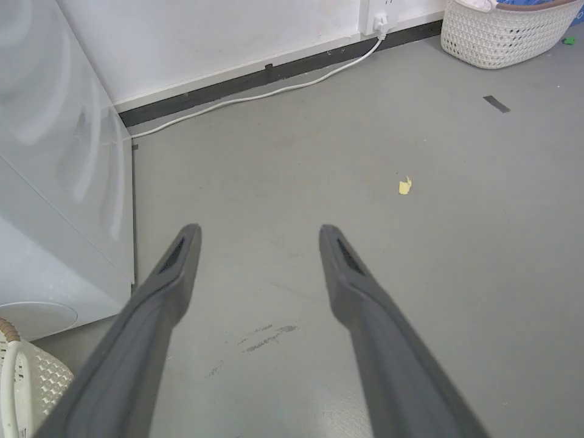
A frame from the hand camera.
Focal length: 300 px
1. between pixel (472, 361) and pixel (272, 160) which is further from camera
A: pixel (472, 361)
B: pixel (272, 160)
B
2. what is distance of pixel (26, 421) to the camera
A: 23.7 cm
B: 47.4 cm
A
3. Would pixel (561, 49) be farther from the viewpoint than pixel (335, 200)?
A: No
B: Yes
B
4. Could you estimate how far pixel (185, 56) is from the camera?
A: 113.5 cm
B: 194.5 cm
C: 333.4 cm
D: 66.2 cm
D
